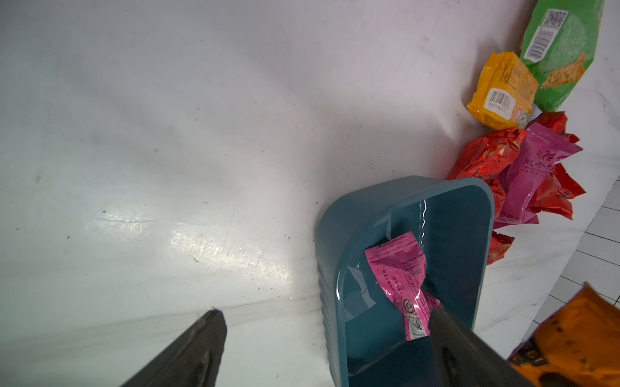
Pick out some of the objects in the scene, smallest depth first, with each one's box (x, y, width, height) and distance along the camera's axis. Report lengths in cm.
1. pink snack packet: [364, 232, 75, 109]; 21.0 cm
2. yellow snack package: [467, 52, 71, 78]; 21.1 cm
3. red snack packet: [448, 129, 79, 53]; 21.5 cm
4. blue plastic bin: [315, 176, 179, 211]; 22.2 cm
5. pink snack packet: [495, 123, 88, 101]; 24.1 cm
6. red snack packet: [486, 179, 20, 39]; 24.6 cm
7. red snack packet: [528, 112, 52, 32]; 24.9 cm
8. red snack packet: [487, 231, 28, 34]; 26.4 cm
9. red snack packet: [528, 163, 57, 57]; 28.4 cm

